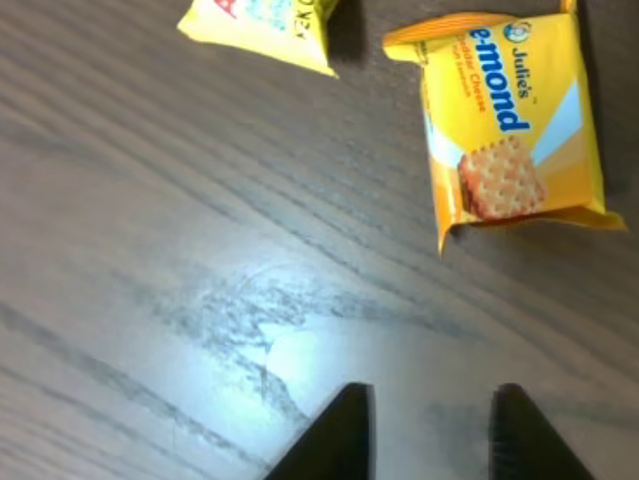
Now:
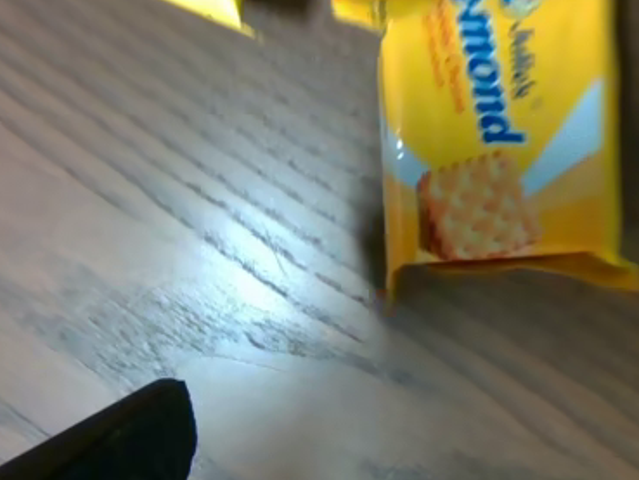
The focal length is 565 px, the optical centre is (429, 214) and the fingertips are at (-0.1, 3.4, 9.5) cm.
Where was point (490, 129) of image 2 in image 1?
[505, 121]
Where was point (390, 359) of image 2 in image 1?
[442, 315]
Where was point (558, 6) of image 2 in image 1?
[542, 34]
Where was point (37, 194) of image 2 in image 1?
[164, 212]
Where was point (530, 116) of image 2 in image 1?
[532, 110]
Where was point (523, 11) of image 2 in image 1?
[519, 40]
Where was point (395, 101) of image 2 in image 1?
[437, 108]
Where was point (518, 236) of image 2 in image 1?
[532, 196]
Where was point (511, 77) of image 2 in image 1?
[516, 84]
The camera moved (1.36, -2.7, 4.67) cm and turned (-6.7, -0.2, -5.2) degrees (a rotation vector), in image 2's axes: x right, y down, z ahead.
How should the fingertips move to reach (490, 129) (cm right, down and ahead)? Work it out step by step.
Match in image 1: (505, 121)
Lens distortion: small
Without the rotation = (505, 121) rotated by (6.7, 0.2, 5.2) degrees = (520, 59)
Parallax in y = 59 − 129 = -70 px
Pixels from centre = 59 − 214 = -155 px
Depth = (focal length × move down − pixels from centre × move ahead) ÷ parallax = (565 × (-2.7) − (-155) × 4.67) ÷ (-70) = (-1525.5 − (-723.85)) ÷ (-70) = -801.65 ÷ (-70) = 11.5 cm
Right of the camera = (x − centre x) × depth ÷ focal length = (490 − 429) × 11.5 ÷ 565 = 1.2 cm
Down from the camera = (y − centre y) × depth ÷ focal length = (129 − 214) × 11.5 ÷ 565 = -1.7 cm
From the fingertips = (right, down, depth) − fingertips = (1.2, -1.7, 11.5) − (-0.1, 3.4, 9.5) = (1.3, -5.1, 2.0) cm
Would closing now pinch that exact spot? no
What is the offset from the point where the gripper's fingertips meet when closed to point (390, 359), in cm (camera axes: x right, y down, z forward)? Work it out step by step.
Match in image 1: (442, 315)
Lens distortion: small
Without the rotation = (442, 315) rotated by (6.7, 0.2, 5.2) degrees = (438, 249)
Parallax in y = 249 − 359 = -110 px
Pixels from centre = 249 − 214 = 35 px
Depth = (focal length × move down − pixels from centre × move ahead) ÷ parallax = (565 × (-2.7) − 35 × 4.67) ÷ (-110) = (-1525.5 − 163.45) ÷ (-110) = -1688.95 ÷ (-110) = 15.4 cm
Right of the camera = (x − centre x) × depth ÷ focal length = (390 − 429) × 15.4 ÷ 565 = -1.1 cm
Down from the camera = (y − centre y) × depth ÷ focal length = (359 − 214) × 15.4 ÷ 565 = 4.0 cm
From the fingertips = (right, down, depth) − fingertips = (-1.1, 4.0, 15.4) − (-0.1, 3.4, 9.5) = (-1.0, 0.6, 5.9) cm
Would closing now pinch that exact spot? no
